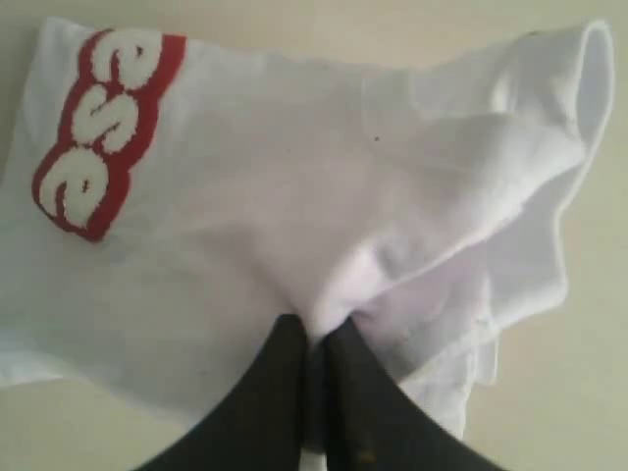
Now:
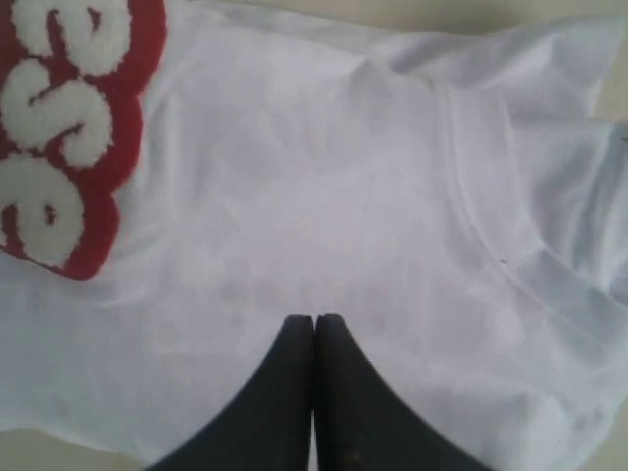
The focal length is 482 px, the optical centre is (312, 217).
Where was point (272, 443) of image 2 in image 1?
on the gripper
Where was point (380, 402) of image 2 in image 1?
on the gripper
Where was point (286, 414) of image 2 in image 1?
on the gripper
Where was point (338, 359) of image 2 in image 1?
on the gripper
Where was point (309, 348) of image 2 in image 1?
on the gripper
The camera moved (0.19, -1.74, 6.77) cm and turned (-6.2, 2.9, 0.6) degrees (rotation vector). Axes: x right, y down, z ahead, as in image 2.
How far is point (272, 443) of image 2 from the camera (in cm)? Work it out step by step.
In image 1: it moves with the camera, so can't triangulate
Depth by eye ≈ 6.7 cm
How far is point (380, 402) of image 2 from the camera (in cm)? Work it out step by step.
In image 1: it moves with the camera, so can't triangulate
Depth by eye ≈ 7.9 cm
